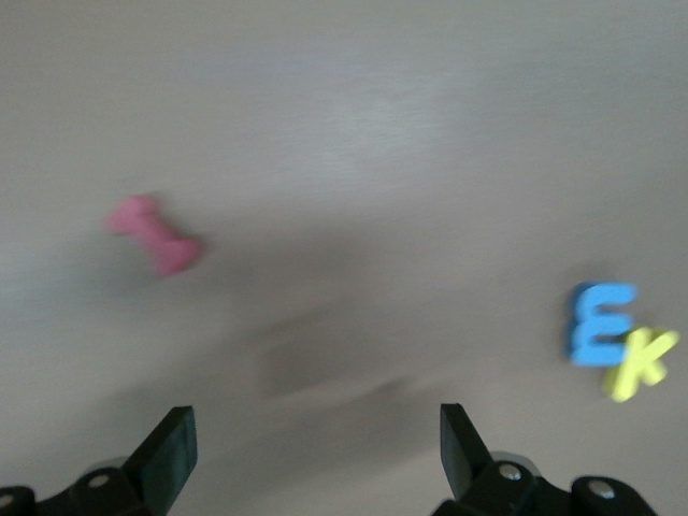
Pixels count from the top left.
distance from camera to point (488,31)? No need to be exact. roughly 7 inches
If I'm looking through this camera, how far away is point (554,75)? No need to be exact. roughly 7 inches
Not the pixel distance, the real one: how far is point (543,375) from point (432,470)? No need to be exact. roughly 3 inches
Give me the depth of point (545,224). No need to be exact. roughly 7 inches
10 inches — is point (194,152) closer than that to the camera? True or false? true
